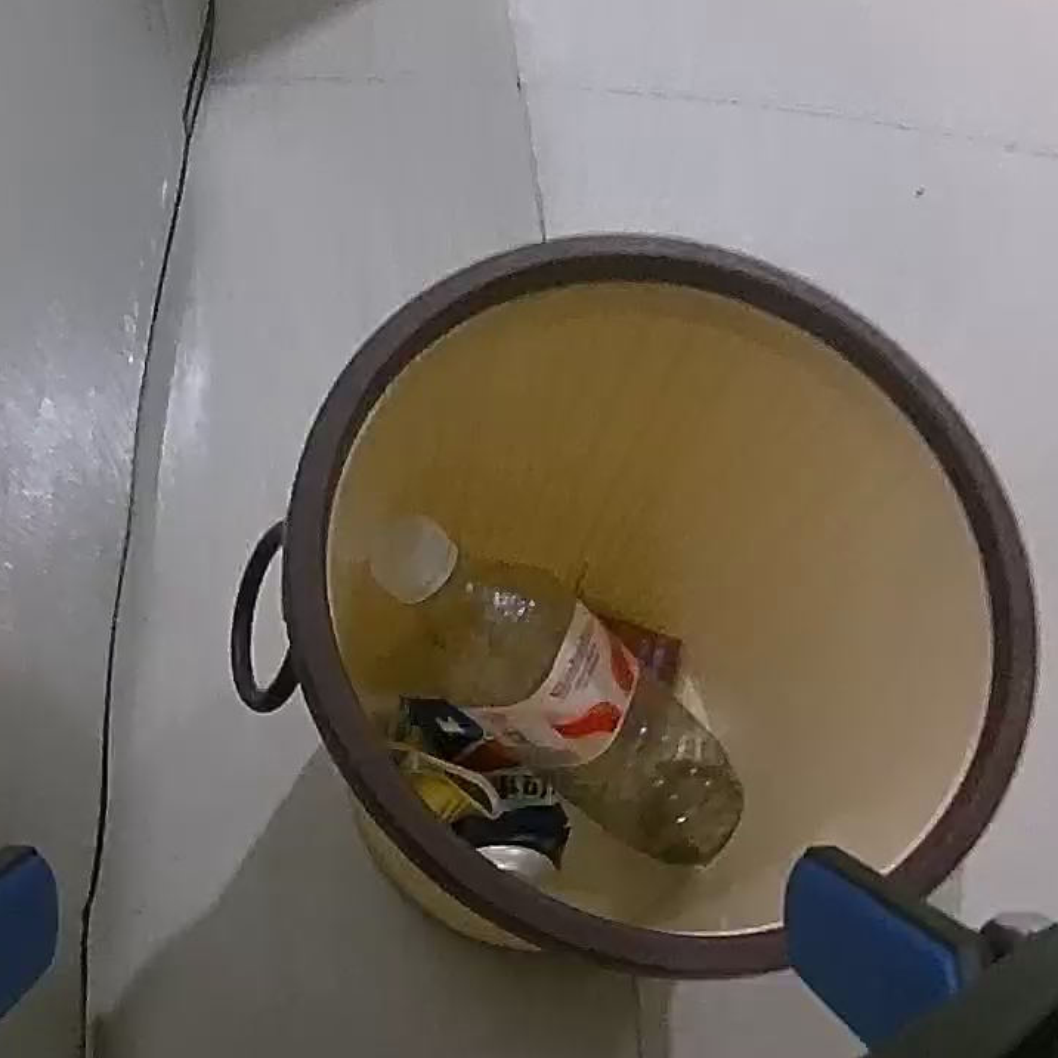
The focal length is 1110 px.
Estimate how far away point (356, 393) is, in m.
0.327
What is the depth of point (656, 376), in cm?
41.2
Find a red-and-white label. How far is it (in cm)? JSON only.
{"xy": [574, 712], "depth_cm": 45.1}
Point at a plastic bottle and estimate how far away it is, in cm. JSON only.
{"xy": [509, 646], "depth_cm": 44.1}
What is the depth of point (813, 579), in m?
0.446
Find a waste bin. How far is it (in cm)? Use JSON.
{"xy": [673, 426], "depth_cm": 43.7}
